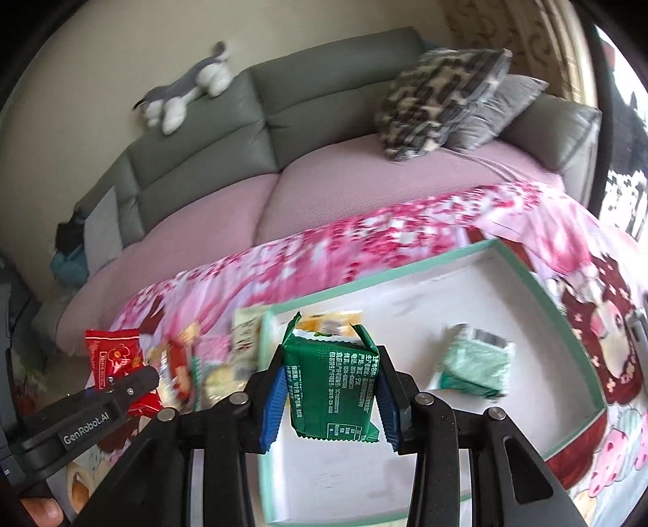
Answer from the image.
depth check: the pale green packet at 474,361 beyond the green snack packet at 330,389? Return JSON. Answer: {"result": true}
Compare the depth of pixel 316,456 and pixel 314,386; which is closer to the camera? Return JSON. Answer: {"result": "pixel 314,386"}
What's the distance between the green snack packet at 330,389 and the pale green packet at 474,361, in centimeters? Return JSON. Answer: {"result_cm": 13.1}
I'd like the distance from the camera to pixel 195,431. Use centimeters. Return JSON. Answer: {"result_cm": 6.3}
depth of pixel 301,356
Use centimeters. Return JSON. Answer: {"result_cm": 10.0}
